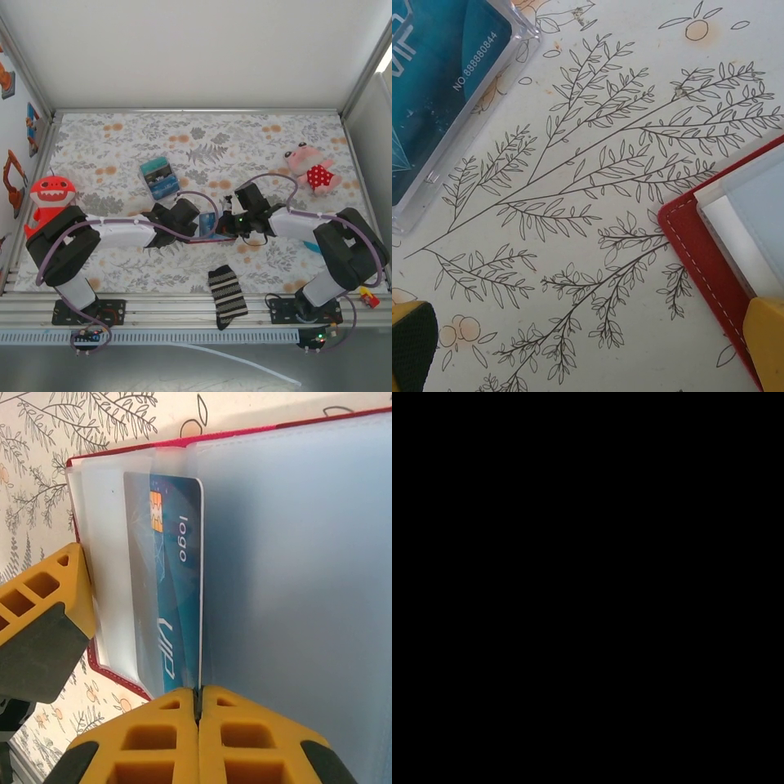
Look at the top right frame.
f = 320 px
Query: I need the depth offset of the floral counter located at <595, 163> relative to pixel <760, 264>, please.
A) 4 centimetres B) 3 centimetres
Result: B
Query: I need the depth offset of pixel <534, 90> relative to pixel <673, 312>, please.
A) 3 centimetres B) 5 centimetres
Result: A
Query: I need the depth offset of pixel <493, 51> relative to pixel <407, 367>, please.
A) 3 centimetres B) 5 centimetres
Result: B
Query: how far away is pixel <554, 187> from the camera in this shot
A) 7 centimetres B) 12 centimetres C) 4 centimetres D) 22 centimetres
Result: B
Query: Estimate the distance that separates the floral counter located at <595, 163> and pixel <760, 264>.
A) 6 centimetres B) 13 centimetres C) 54 centimetres D) 26 centimetres
Result: A
